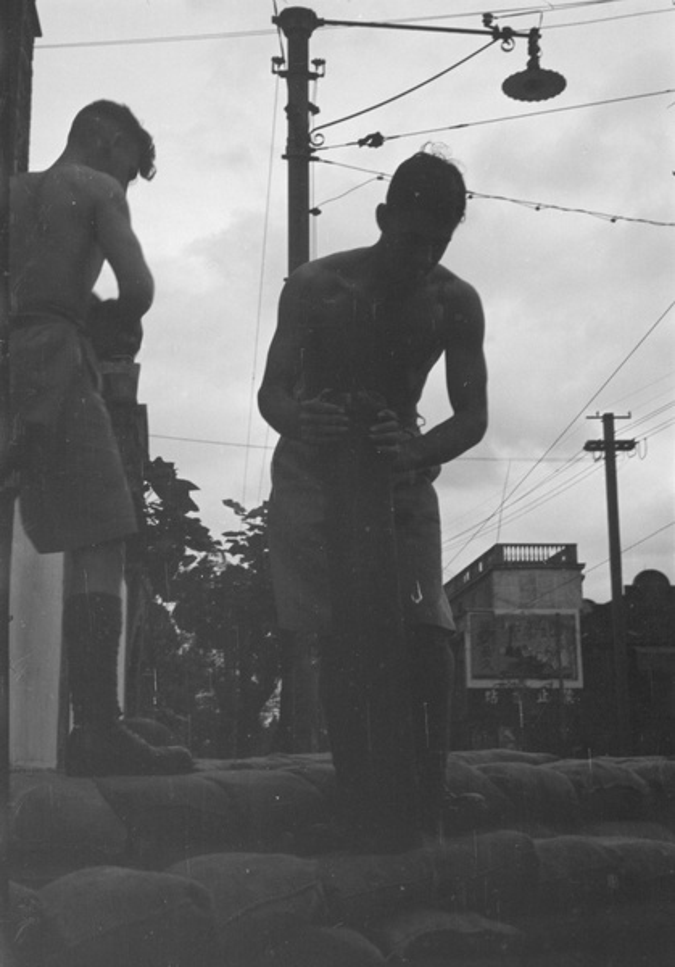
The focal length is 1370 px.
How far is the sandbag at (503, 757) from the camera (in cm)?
275.0
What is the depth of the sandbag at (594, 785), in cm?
217.6
